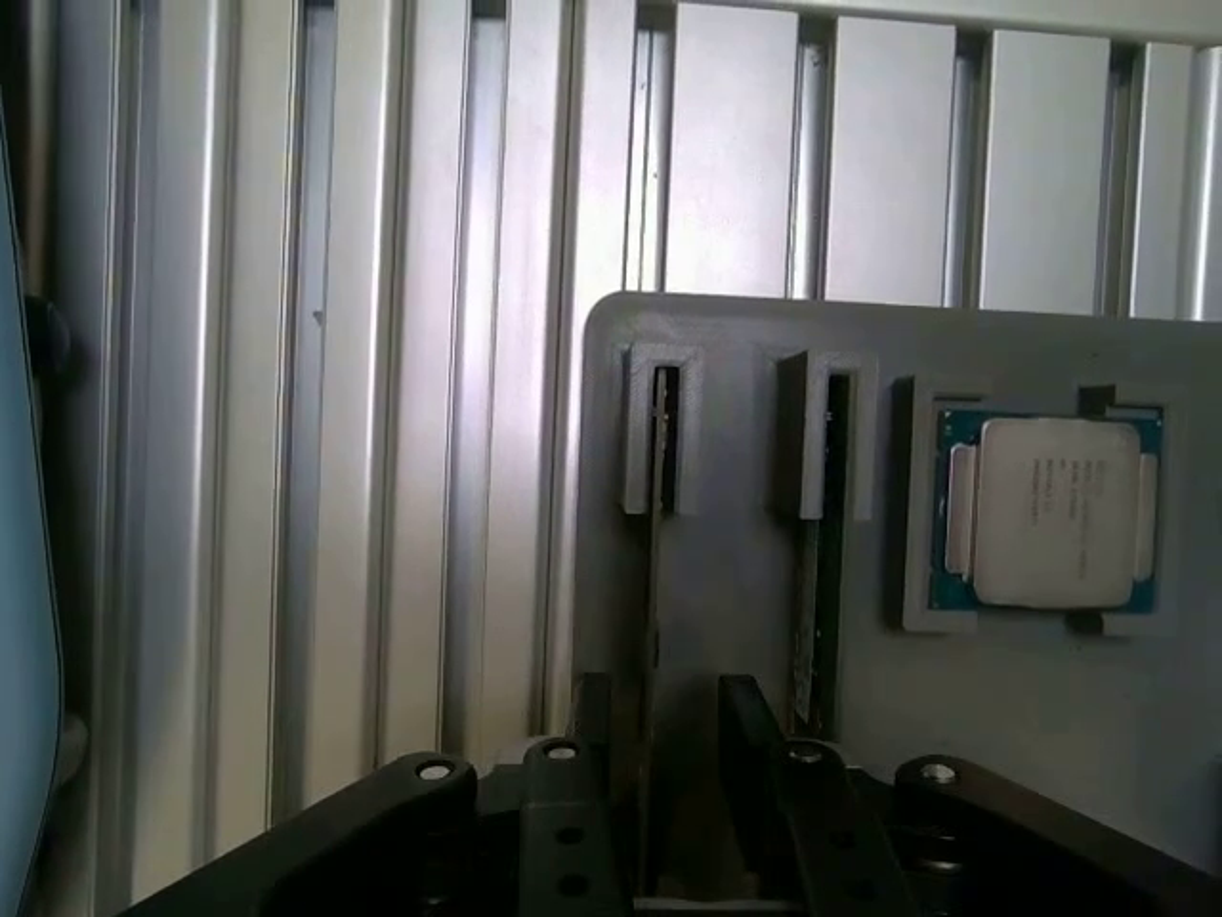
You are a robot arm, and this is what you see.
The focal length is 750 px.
Prompt: Teleop here, how wide is the square processor so I can set the jaws?
A. 7 cm
B. 5 cm
Response: B

Prompt: what depth is the square processor at
A. 17 cm
B. 29 cm
Response: A

